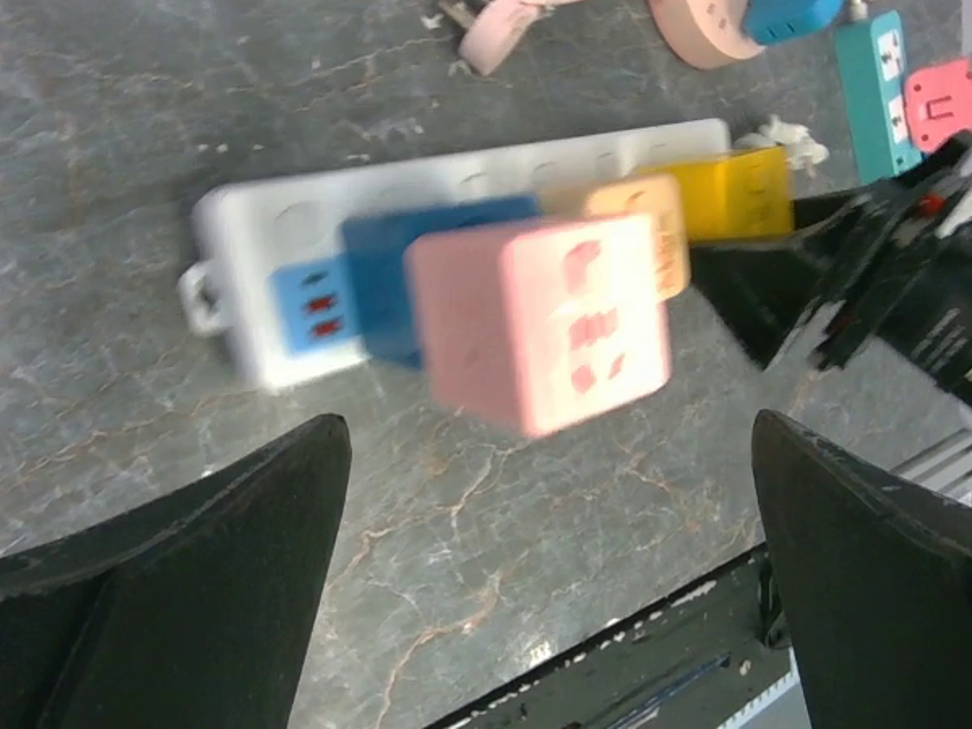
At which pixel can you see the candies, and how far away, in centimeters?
Not found.
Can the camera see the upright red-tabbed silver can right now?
No.
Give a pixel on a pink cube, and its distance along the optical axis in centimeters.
<547, 323>, 20 cm
